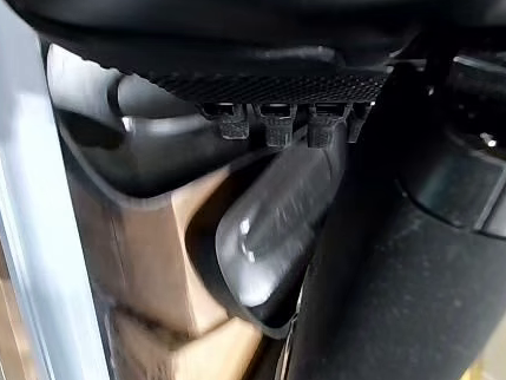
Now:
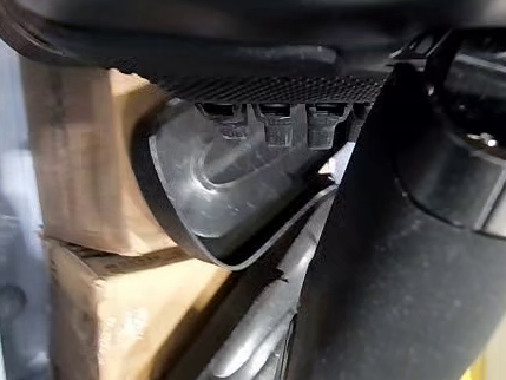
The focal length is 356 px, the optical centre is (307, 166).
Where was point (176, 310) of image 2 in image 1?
[232, 360]
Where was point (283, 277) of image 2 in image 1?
hidden
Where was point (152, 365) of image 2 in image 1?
out of view
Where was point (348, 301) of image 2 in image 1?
on the gripper
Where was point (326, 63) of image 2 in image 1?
on the gripper
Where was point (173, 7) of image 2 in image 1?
on the gripper
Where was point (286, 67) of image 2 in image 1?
on the gripper
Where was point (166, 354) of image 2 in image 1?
out of view
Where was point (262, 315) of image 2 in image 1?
hidden
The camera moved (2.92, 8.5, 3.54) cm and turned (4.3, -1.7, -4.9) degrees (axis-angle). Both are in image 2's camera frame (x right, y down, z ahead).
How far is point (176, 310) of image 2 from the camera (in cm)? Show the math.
Match in image 1: (232, 360)
Lens distortion: small
With the camera's turn undone = (232, 360) rotated by (-4.3, 1.7, 4.9) degrees = (222, 388)
Shift in y = 388 − 310 = 78 px
Pixels from centre = 388 − 166 = 222 px
Depth = (focal length × move down − pixels from centre × move ahead) / shift = (356 × 8.5 − 222 × 3.54) / 78 = (3026 − 785.88) / 78 = 2240.12 / 78 = 28.7 cm
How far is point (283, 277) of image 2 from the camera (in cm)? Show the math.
Match in image 1: hidden, so can't triangulate
Depth by eye ≈ 31.2 cm
